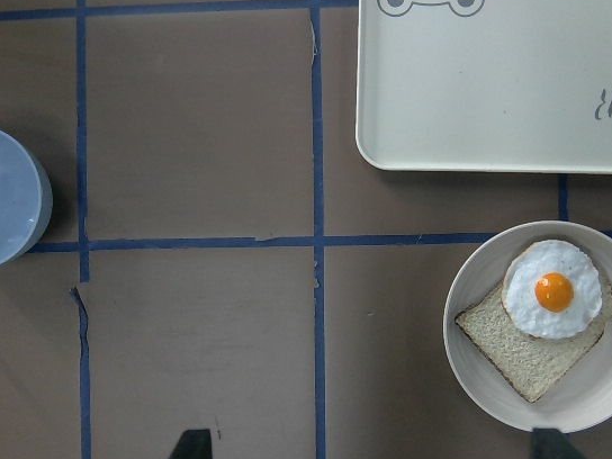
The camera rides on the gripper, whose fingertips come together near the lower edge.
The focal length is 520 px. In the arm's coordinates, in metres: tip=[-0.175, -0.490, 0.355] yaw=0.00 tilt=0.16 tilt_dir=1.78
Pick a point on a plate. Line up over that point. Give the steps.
Plate: at (606, 379)
Spot straight below the gripper: (354, 327)
Offset right in the picture ≈ 0.241 m
Offset up in the picture ≈ -0.052 m
Picture right, in the arm's axes = (cos(yaw), sin(yaw)) = (cos(0.00), sin(0.00)) = (1.000, 0.000)
Picture up, in the arm's axes = (-sin(yaw), cos(yaw)) = (0.000, 1.000)
Move = offset right × picture right + offset up × picture up = 0.241 × (1.000, 0.000) + (-0.052) × (0.000, 1.000) = (0.241, -0.052) m
New position = tip + move = (-0.175, -0.490) + (0.241, -0.052) = (0.066, -0.542) m
Length of the move = √(0.241² + (-0.052)²) = 0.247 m
Lined up to begin with (within 0.02 m)? 0.247 ≥ 0.02, so no
